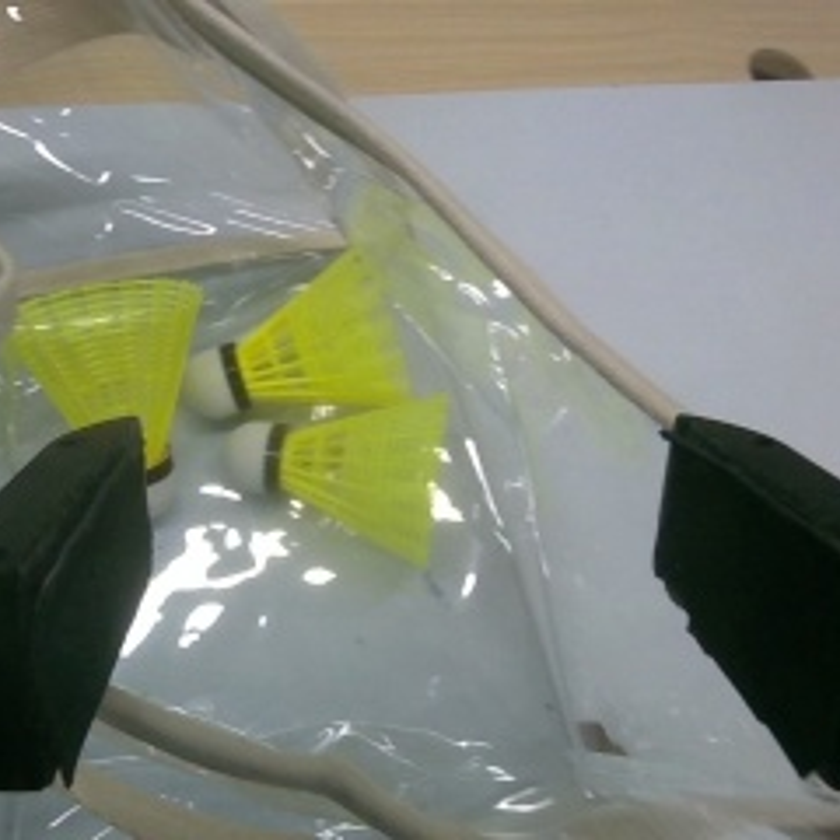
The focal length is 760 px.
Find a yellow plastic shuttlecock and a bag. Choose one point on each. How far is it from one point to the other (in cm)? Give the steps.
Yellow plastic shuttlecock: pixel (358, 463), depth ~ 26.2 cm
Bag: pixel (372, 666), depth ~ 27.9 cm
Difference across the image ~ 7.6 cm
Depth difference = 27.9 - 26.2 = 1.7 cm
Total distance = sqrt(difference across the image**2 + depth difference**2) = sqrt(7.6**2 + 1.7**2) = 7.8 cm
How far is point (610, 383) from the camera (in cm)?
34.6
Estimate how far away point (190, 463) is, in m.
0.29
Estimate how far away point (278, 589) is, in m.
0.28
